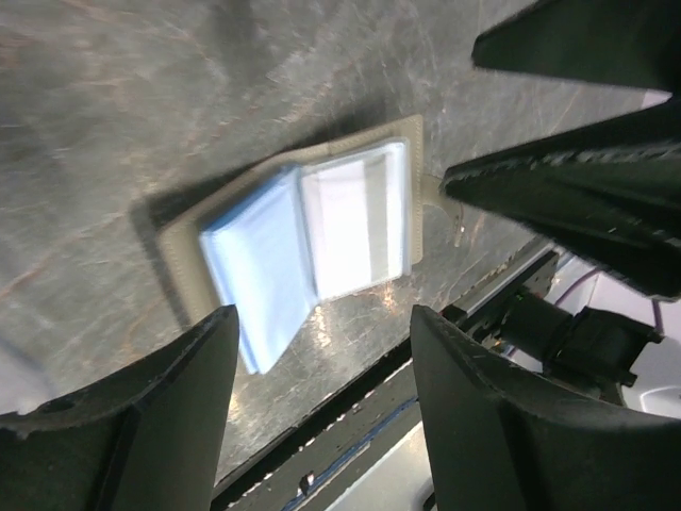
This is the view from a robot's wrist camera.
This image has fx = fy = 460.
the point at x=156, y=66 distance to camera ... 174 mm.
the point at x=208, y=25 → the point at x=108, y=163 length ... 67 mm.
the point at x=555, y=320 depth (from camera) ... 481 mm.
